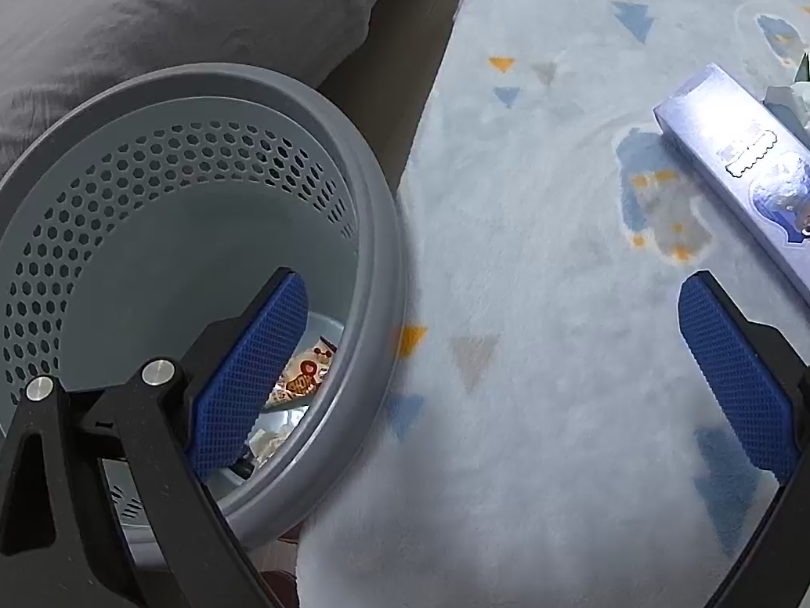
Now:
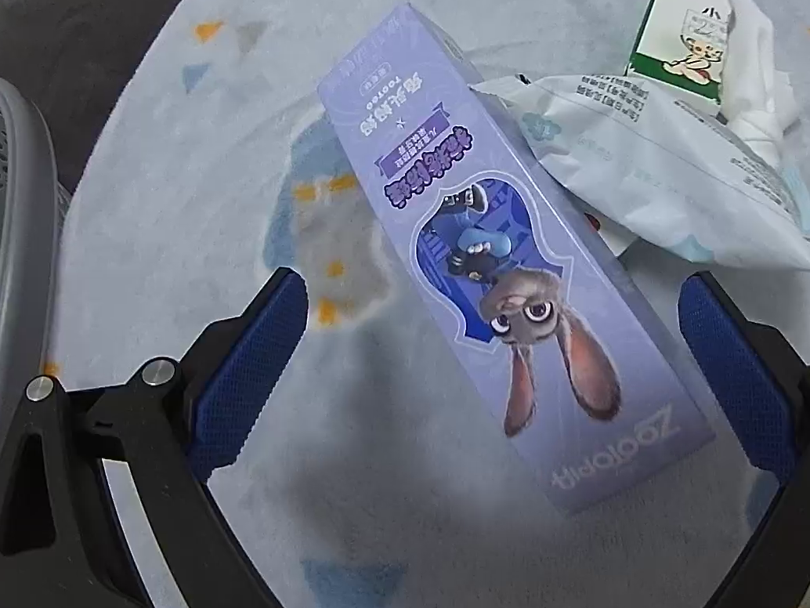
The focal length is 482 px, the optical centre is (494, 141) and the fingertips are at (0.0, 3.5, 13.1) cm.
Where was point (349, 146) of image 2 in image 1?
[694, 145]
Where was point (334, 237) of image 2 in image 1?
[669, 208]
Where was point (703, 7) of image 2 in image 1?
out of view
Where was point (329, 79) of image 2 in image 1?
[666, 105]
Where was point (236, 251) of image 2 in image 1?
[602, 220]
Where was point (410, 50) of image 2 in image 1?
[725, 89]
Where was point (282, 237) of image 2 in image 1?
[635, 209]
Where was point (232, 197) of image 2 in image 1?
[584, 185]
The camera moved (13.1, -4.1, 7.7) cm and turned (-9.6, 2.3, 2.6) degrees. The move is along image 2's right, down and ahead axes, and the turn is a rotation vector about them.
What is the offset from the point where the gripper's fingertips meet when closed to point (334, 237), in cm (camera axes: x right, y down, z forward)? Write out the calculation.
In image 1: (669, 208)
Lens distortion: too large to triangulate
Depth by eye ≈ 15.3 cm
Right of the camera ≈ -5.4 cm
Down from the camera ≈ 3.2 cm
From the fingertips = (right, down, depth) − fingertips = (-5.4, 3.2, 15.3) − (0.0, 3.5, 13.1) = (-5.4, -0.3, 2.2) cm
Between the fingers? no
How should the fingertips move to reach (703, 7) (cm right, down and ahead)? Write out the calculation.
In image 1: out of view, so can't triangulate
Depth by eye ≈ 19.2 cm
Right of the camera ≈ 9.2 cm
Down from the camera ≈ -5.9 cm
From the fingertips = (right, down, depth) − fingertips = (9.2, -5.9, 19.2) − (0.0, 3.5, 13.1) = (9.2, -9.4, 6.1) cm
Between the fingers? no
